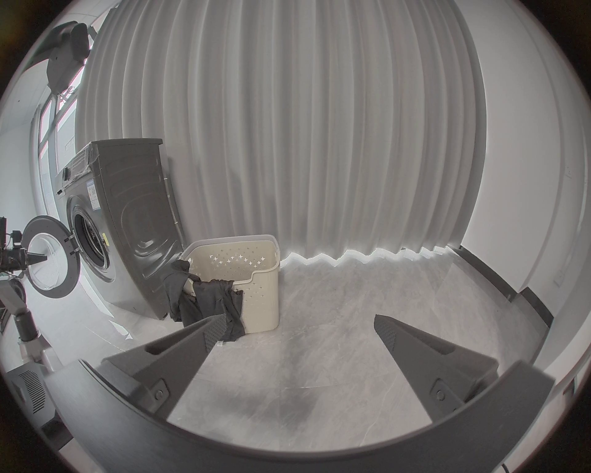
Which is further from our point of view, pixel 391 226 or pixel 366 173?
pixel 391 226

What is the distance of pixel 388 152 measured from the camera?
76.8 centimetres

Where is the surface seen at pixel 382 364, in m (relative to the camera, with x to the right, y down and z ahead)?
(0.339, 0.502, 0.470)

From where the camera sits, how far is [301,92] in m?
0.655

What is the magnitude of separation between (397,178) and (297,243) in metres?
0.775

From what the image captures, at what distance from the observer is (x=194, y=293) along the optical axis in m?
0.454

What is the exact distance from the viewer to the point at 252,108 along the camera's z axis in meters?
0.680

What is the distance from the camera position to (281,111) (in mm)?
674

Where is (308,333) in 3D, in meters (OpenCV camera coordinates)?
(0.056, 0.422, 0.629)

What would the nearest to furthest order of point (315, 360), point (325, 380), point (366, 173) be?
point (325, 380), point (315, 360), point (366, 173)

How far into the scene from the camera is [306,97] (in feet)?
2.163

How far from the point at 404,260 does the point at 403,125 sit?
3.100ft

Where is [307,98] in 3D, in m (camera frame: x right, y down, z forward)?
(0.060, -0.703, 0.660)

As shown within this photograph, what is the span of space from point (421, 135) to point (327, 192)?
69.6 cm

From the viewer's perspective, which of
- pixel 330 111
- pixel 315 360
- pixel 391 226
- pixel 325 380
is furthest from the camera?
pixel 391 226

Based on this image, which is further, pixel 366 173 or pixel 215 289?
pixel 366 173

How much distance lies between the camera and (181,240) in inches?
33.02

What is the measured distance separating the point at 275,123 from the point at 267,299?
79.9 cm

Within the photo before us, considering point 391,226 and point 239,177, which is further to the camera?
point 391,226

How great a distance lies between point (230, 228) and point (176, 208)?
371 millimetres

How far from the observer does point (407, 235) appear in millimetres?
1080

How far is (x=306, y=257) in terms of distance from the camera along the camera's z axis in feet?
3.574

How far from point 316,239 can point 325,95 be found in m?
0.835
